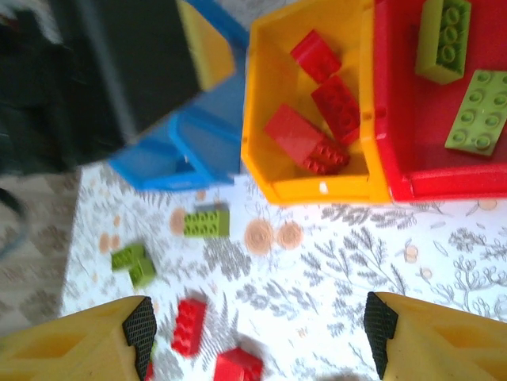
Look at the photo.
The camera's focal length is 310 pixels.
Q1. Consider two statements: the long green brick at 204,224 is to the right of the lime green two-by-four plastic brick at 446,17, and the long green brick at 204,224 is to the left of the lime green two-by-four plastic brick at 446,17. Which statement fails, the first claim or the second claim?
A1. The first claim.

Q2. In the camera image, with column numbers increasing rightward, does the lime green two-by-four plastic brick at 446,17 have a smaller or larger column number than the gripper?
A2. Larger.

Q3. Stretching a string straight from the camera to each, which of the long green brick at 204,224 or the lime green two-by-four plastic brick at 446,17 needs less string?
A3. The lime green two-by-four plastic brick.

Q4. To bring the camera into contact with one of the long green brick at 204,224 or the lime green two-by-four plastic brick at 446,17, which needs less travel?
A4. The lime green two-by-four plastic brick.

